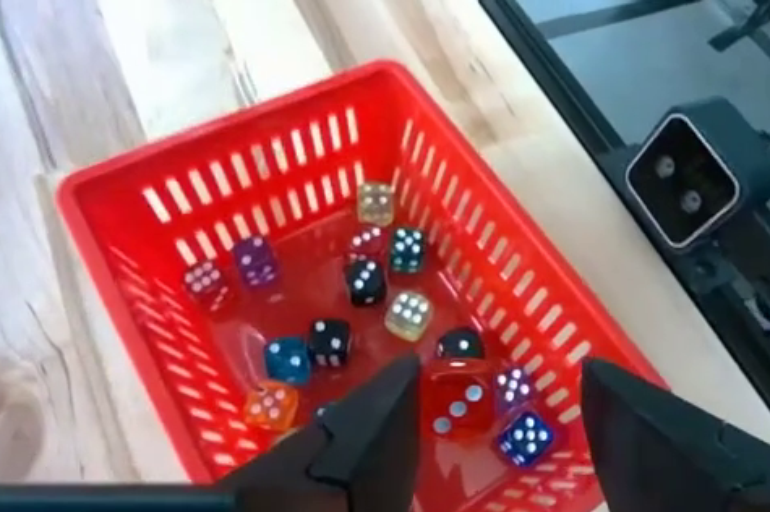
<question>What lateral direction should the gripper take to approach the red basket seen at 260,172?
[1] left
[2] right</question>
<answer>1</answer>
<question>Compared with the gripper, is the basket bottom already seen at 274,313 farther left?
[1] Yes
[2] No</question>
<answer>1</answer>
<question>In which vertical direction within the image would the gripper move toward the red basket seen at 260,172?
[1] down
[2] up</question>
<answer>2</answer>
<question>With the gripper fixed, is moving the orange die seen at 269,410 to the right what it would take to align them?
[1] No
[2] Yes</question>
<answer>2</answer>
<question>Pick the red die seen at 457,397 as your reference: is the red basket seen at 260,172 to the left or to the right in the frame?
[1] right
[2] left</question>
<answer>2</answer>
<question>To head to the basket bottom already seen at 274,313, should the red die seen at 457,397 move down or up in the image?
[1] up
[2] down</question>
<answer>1</answer>
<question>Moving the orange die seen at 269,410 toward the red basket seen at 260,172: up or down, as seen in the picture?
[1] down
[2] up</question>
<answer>2</answer>
